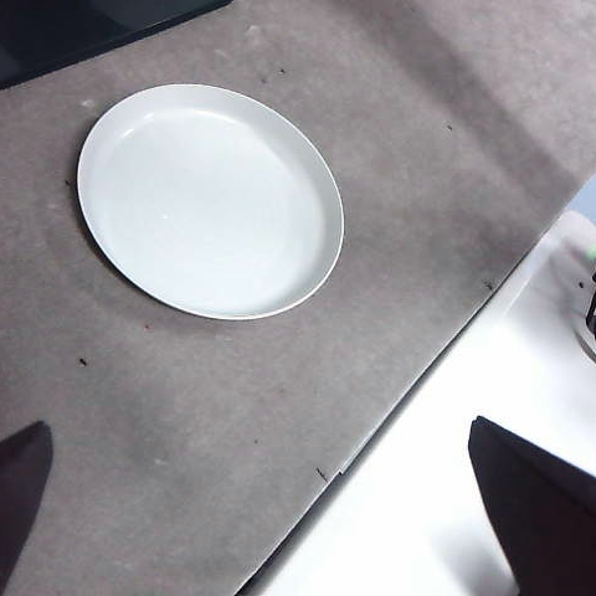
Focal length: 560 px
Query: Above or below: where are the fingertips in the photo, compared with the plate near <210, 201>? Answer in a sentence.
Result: In the photo, the fingertips are below the plate near <210, 201>.
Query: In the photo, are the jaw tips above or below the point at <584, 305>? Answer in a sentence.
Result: In the photo, the jaw tips are below the point at <584, 305>.
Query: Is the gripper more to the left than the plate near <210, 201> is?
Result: Nope
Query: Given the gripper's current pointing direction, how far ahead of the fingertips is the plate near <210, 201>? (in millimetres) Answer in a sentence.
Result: Ignoring sideways offset, the plate near <210, 201> is ahead of the fingertips along the approach axis by 293 millimetres.
